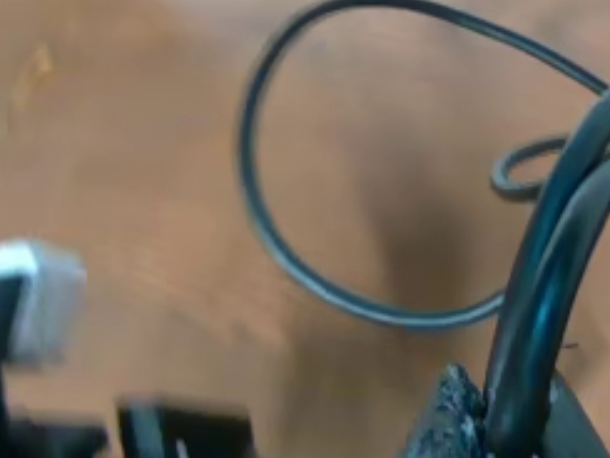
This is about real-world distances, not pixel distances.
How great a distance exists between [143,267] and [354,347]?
0.744 ft

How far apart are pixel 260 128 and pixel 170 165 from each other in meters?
0.09

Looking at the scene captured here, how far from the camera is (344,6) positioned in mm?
655

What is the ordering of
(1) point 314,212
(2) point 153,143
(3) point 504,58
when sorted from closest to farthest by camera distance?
1. (3) point 504,58
2. (1) point 314,212
3. (2) point 153,143

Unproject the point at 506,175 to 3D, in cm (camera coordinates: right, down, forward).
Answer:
(12.1, -3.2, 47.6)

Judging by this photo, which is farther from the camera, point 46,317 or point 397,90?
point 397,90

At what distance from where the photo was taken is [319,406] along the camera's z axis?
1.625 ft

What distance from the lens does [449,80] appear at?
545mm

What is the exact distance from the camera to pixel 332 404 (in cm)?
49.1

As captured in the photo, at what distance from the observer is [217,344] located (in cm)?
57.3

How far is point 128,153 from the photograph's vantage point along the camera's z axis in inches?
29.44

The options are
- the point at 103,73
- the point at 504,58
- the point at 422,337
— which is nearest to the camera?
the point at 422,337

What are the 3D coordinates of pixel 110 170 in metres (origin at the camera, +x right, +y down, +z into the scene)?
(-0.164, -0.053, 0.751)

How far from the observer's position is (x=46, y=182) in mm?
809

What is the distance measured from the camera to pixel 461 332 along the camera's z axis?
45.4 cm

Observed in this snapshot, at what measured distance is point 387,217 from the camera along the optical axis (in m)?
0.53

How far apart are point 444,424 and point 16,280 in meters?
0.26

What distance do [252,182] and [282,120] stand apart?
0.208ft

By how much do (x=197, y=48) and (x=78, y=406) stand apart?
0.32 meters

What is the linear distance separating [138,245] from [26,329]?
35.6 centimetres

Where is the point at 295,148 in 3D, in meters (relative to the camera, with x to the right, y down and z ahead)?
(-0.005, -0.061, 0.615)

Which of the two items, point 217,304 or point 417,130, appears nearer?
point 417,130

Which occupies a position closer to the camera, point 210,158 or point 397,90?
point 397,90
